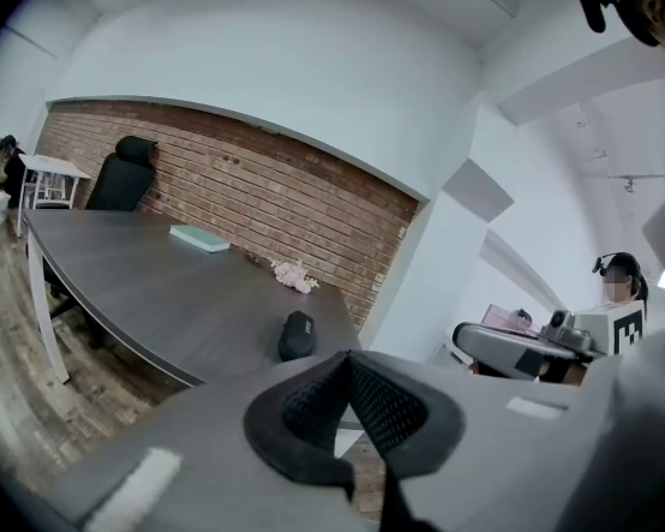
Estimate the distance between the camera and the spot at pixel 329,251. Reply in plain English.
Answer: Depth: 40.1 inches.
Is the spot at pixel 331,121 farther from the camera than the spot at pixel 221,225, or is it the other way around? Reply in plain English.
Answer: The spot at pixel 221,225 is further away.
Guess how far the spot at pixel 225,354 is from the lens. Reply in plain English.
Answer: Somewhere near 11.2 inches.
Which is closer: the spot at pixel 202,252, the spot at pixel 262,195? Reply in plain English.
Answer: The closer one is the spot at pixel 202,252.
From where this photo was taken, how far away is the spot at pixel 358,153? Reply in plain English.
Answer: About 31.8 inches from the camera.
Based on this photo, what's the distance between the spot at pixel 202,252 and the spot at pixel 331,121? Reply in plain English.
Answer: Just about 33.7 inches.
